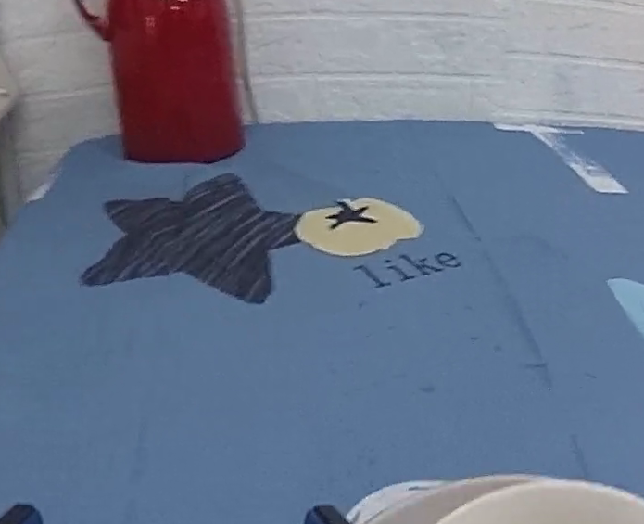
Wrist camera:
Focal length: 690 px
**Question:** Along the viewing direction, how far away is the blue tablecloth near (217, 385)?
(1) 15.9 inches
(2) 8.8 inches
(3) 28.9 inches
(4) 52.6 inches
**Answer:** 1

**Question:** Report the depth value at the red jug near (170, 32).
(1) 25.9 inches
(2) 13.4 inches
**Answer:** 1

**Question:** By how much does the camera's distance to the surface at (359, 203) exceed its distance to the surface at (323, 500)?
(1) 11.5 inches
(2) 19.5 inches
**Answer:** 1

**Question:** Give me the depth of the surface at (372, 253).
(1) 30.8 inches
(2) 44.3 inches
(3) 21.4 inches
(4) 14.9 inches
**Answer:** 3

